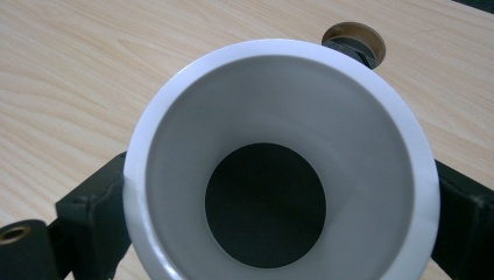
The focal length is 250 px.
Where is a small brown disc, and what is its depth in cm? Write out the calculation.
Location: (353, 36)
Opposite edges: (329, 28), (385, 55)
Apparent size = √((385 − 329)² + (55 − 28)²) = 62 px
Real size ≈ 5.0 cm
Distance from the camera = focal length × real size / apparent size = 250 × 5.0 / 62 = 20.2 cm
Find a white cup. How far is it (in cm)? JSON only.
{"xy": [280, 158], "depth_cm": 14.7}
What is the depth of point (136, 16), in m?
0.22
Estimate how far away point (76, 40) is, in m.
0.21
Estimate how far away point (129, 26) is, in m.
0.21
